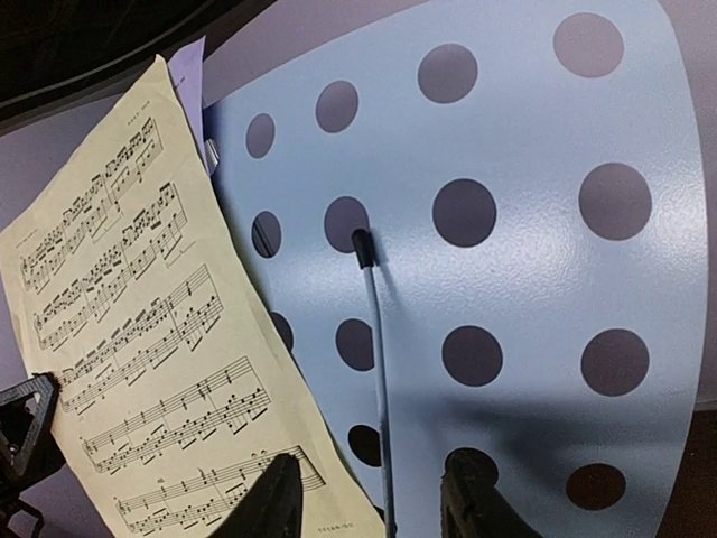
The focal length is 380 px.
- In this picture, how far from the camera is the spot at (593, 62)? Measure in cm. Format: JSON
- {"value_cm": 7.7}
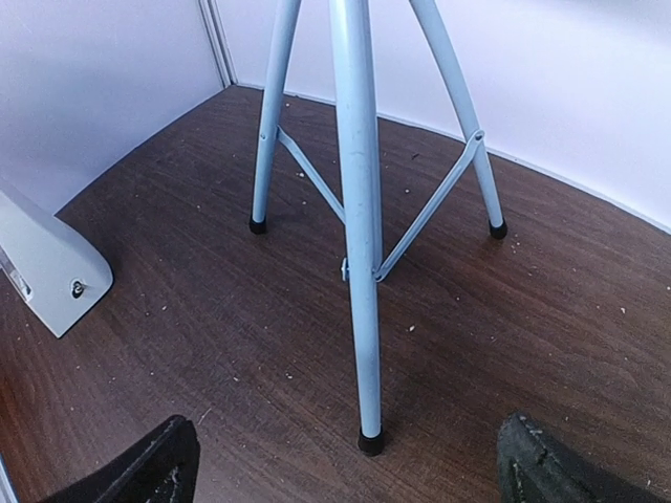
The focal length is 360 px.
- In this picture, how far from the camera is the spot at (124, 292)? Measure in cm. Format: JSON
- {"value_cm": 36.0}
